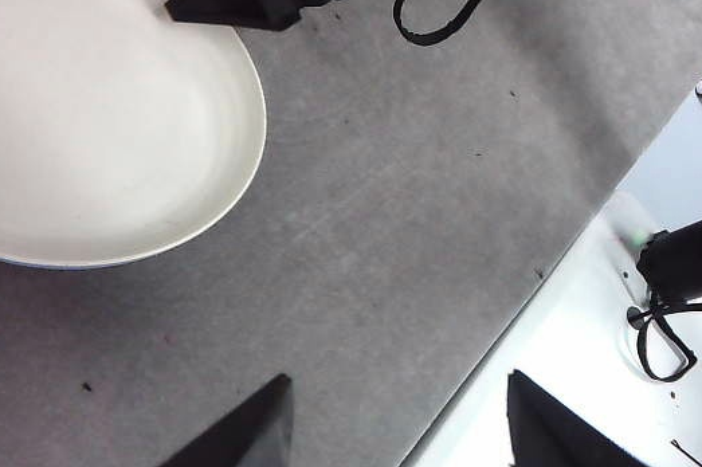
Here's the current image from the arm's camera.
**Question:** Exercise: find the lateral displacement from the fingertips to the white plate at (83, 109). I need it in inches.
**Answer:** 6.7 to the left

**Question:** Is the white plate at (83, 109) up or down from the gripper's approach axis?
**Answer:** up

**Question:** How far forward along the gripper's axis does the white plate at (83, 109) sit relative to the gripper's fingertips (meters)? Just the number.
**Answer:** 0.225

